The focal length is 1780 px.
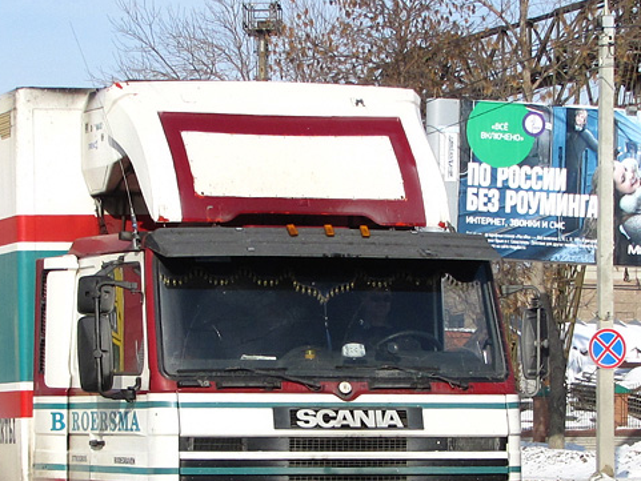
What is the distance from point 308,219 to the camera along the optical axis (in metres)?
10.0

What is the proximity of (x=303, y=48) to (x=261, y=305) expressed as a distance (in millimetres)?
34789

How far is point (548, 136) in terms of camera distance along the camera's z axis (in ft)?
128

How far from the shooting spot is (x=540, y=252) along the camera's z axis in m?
39.5

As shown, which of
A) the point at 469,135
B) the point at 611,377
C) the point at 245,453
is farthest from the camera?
the point at 469,135

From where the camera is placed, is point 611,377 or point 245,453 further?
point 611,377

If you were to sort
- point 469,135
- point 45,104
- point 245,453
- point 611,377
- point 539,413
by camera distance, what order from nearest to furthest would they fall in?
point 245,453, point 45,104, point 611,377, point 469,135, point 539,413

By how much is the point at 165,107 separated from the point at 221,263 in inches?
45.6

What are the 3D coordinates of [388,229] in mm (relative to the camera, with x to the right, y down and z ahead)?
(385, -60, 10121)

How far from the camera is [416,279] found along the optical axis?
9770mm

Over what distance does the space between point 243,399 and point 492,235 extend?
97.8 feet

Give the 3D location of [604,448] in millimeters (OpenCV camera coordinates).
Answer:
(4641, 3401, 29126)

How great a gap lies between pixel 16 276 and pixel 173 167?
1440 millimetres

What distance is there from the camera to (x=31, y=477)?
10.5 m

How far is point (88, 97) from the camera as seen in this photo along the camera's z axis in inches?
425

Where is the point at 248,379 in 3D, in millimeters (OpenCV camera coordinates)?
(-376, 723, 9260)

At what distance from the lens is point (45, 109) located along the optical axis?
1076 centimetres

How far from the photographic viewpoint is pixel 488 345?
9.79m

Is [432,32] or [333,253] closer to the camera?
[333,253]

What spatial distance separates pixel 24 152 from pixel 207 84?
1205 millimetres

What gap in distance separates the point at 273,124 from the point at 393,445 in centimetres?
205

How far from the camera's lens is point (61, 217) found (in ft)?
35.0

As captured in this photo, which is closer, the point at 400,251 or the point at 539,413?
the point at 400,251
